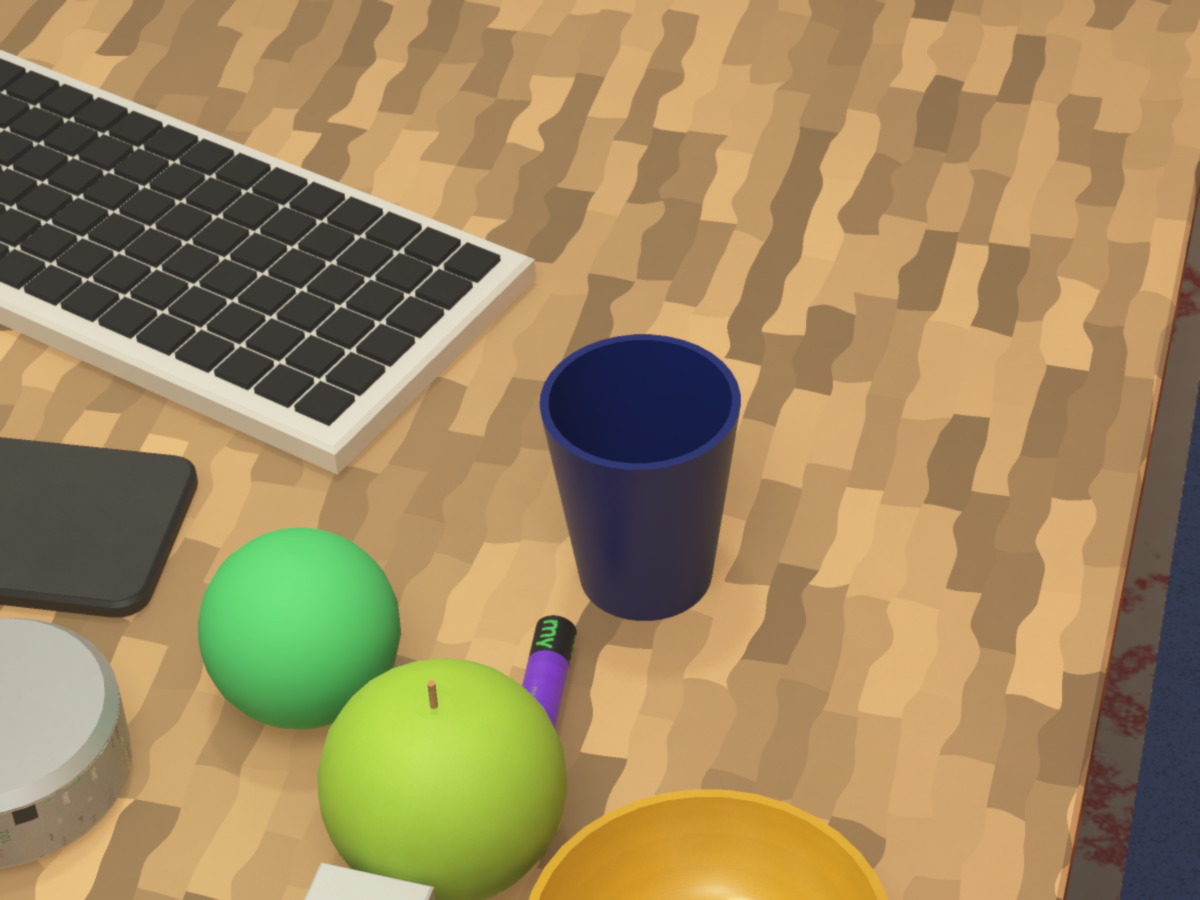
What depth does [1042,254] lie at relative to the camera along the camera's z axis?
1090 millimetres

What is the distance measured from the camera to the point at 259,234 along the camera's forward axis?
1.09m

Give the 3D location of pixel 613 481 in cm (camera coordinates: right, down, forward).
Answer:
(0.4, 1.0, 89.6)

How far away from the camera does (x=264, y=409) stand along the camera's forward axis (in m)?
1.02

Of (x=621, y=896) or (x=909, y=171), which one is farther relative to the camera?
(x=909, y=171)

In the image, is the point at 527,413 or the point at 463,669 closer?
the point at 463,669

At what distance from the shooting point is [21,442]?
1.02 m

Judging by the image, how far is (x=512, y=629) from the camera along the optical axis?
0.95m

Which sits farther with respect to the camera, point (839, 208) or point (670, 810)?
point (839, 208)

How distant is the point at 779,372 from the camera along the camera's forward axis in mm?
1044

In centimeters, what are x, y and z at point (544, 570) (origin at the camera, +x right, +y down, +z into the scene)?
(-2.0, 4.3, 97.3)

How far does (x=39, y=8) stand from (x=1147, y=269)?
20.08 inches

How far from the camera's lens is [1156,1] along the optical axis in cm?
121.4

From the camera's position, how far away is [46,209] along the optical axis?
1.10 meters

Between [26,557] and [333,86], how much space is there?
30.3 cm

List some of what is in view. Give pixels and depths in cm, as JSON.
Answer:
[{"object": "cup", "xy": [642, 508], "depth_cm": 90.5}]

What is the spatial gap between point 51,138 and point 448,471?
254 mm

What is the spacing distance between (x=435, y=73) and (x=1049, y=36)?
26.7 cm
